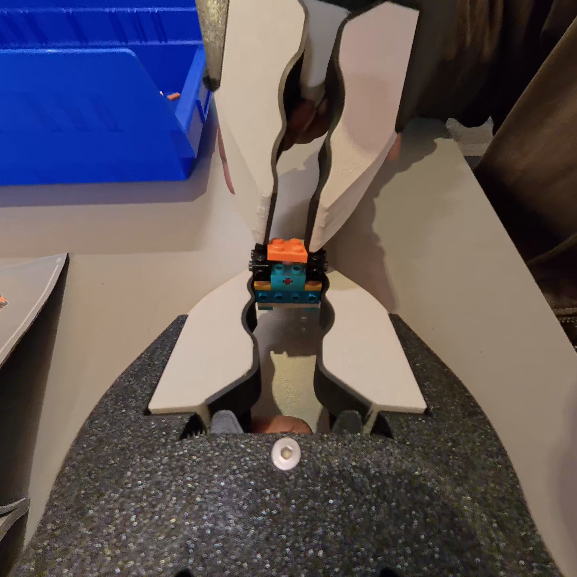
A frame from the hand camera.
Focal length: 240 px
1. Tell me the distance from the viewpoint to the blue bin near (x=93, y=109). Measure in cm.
18.2 centimeters
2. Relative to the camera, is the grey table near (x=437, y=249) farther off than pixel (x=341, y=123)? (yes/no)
yes
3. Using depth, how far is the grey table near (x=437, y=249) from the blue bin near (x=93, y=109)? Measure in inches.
11.5 inches
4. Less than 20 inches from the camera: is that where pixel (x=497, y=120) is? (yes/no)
yes
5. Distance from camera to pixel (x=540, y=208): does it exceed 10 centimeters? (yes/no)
yes
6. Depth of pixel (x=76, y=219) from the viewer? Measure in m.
0.221 meters
